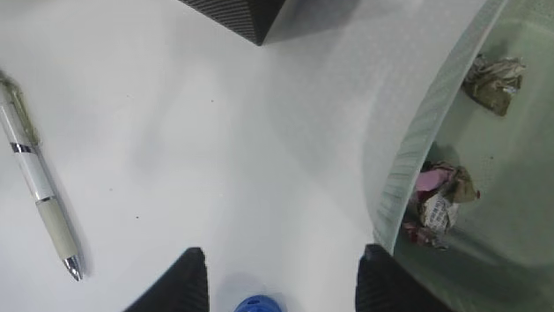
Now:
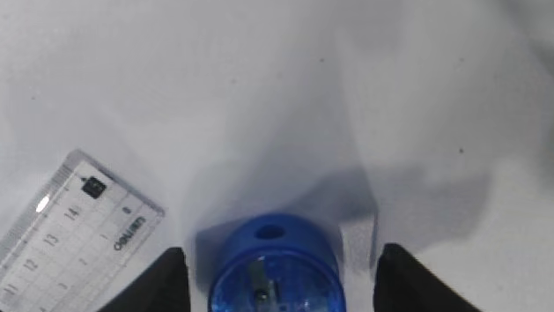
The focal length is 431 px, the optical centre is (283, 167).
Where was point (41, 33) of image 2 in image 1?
[163, 226]
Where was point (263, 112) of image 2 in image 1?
[249, 251]
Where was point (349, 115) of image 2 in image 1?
[284, 250]
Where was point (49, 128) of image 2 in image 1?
[161, 264]
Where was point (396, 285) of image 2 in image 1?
on the gripper
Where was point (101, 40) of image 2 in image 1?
[186, 227]
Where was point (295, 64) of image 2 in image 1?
[261, 231]
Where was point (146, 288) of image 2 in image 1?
on the gripper
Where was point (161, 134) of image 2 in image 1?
[207, 263]
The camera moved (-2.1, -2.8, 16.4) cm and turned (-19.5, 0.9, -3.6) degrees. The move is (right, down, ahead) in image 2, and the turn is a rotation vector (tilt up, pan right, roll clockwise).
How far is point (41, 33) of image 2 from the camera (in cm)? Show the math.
Same point in image 1: (163, 226)
Lens distortion: small
Without the rotation = (163, 226) rotated by (19.5, -0.9, 3.6) degrees = (155, 70)
Disparity in x = 155 - 41 = 114 px
Pixels from centre = 155 - 283 = -128 px
Depth = (focal length * move right - pixels from centre * move ahead) / disparity = (431 * (-2.1) - (-128) * 16.4) / 114 = (-905.1 - (-2099.2)) / 114 = 1194.1 / 114 = 10.5 cm
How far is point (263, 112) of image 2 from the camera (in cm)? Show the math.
Same point in image 1: (249, 251)
Lens distortion: small
Without the rotation = (249, 251) rotated by (19.5, -0.9, 3.6) degrees = (242, 100)
Disparity in x = 242 - 263 = -21 px
Pixels from centre = 242 - 283 = -41 px
Depth = (focal length * move right - pixels from centre * move ahead) / disparity = (431 * (-2.1) - (-41) * 16.4) / (-21) = (-905.1 - (-672.4)) / (-21) = -232.7 / (-21) = 11.1 cm
